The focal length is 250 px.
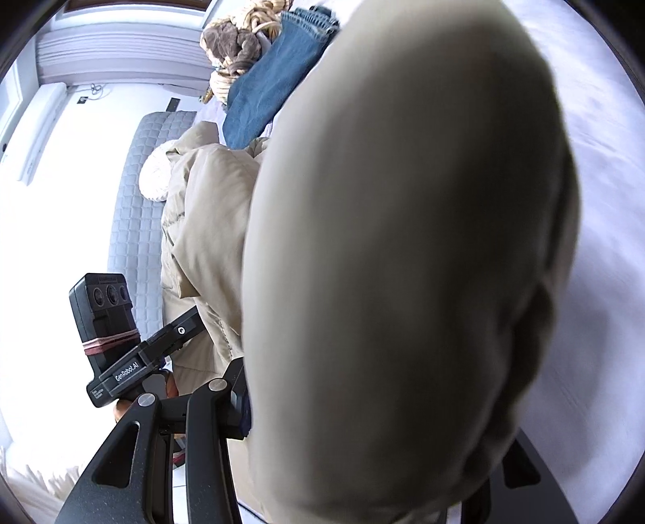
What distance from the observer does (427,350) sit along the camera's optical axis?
5.1cm

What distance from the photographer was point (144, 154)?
115.4cm

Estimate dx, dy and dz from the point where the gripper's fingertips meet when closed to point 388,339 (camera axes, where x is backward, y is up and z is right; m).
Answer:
(0.078, 0.023, 0.015)

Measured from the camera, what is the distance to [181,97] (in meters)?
1.535

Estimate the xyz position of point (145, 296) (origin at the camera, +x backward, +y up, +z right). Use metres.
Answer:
(-1.104, -0.117, -0.916)

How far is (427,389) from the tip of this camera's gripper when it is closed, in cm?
8.3

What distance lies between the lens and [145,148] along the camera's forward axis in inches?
45.67

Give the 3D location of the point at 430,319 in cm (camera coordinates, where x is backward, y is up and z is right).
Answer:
(-5.0, -1.0, 2.5)

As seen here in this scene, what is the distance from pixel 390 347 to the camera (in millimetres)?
51

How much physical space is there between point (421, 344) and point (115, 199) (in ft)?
5.720

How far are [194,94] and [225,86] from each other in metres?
1.716

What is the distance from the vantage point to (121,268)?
1.057 meters

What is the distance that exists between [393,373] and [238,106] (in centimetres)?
66.5

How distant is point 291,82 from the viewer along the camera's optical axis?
1.184 feet

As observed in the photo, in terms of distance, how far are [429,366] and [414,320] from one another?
12 mm

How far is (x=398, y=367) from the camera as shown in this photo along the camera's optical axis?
0.168 feet

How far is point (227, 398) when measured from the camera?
0.078m

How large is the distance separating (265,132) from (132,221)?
3.810ft

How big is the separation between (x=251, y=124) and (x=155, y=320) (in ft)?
3.687

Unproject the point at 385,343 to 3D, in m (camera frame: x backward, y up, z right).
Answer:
(-0.051, -0.015, 0.015)
